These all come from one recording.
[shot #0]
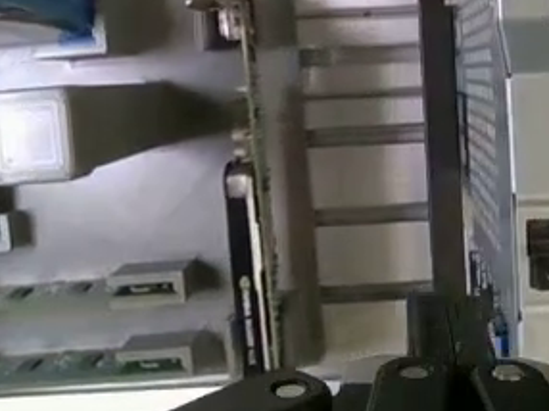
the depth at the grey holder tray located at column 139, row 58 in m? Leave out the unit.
0.374
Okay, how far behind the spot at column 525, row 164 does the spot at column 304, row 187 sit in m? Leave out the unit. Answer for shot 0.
0.183
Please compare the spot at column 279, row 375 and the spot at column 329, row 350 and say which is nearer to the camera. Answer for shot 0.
spot at column 279, row 375
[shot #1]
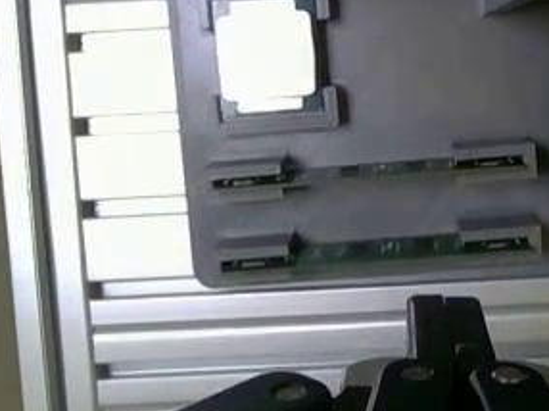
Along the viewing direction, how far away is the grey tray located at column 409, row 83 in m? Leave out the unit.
0.335
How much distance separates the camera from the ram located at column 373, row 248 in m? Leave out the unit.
0.345
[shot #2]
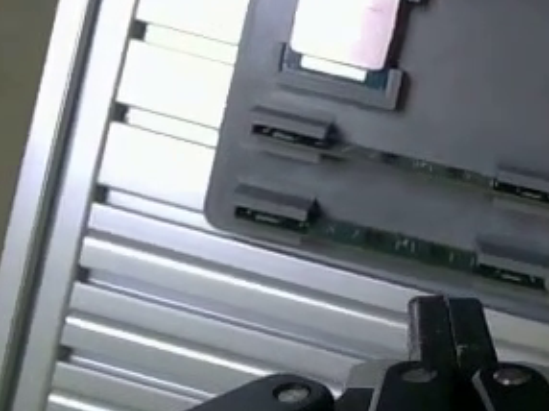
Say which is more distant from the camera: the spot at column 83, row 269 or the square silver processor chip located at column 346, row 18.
spot at column 83, row 269
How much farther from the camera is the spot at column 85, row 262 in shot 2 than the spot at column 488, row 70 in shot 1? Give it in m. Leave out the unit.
0.050
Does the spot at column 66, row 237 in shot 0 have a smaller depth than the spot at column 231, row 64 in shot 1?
no
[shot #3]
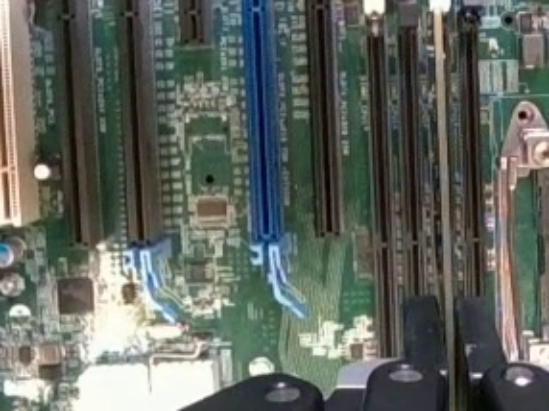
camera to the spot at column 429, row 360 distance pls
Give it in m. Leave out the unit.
0.121
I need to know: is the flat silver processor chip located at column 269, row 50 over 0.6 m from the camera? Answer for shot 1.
no
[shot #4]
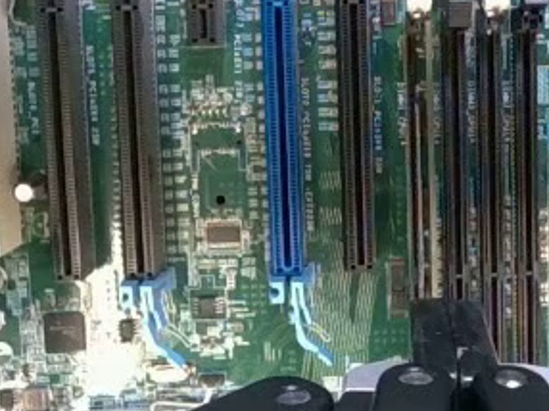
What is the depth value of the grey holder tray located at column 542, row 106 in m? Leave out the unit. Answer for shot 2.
0.317
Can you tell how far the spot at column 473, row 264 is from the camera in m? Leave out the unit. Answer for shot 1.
0.346
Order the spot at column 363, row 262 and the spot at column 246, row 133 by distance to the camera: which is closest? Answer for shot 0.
spot at column 246, row 133
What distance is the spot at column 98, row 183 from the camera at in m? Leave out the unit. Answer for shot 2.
0.370
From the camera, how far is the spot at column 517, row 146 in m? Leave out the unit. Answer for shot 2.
0.322
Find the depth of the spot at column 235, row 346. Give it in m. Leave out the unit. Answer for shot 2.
0.371
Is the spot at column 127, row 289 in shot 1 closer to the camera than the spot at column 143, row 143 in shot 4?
no
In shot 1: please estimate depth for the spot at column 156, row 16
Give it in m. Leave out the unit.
0.356
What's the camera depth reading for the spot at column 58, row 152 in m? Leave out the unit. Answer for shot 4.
0.222
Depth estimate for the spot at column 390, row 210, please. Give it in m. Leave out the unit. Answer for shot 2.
0.339
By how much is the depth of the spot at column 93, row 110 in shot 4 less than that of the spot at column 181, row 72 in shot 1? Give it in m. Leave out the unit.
0.127
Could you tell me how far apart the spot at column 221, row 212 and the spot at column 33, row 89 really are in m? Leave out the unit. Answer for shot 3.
0.075
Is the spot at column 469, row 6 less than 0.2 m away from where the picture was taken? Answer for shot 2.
no
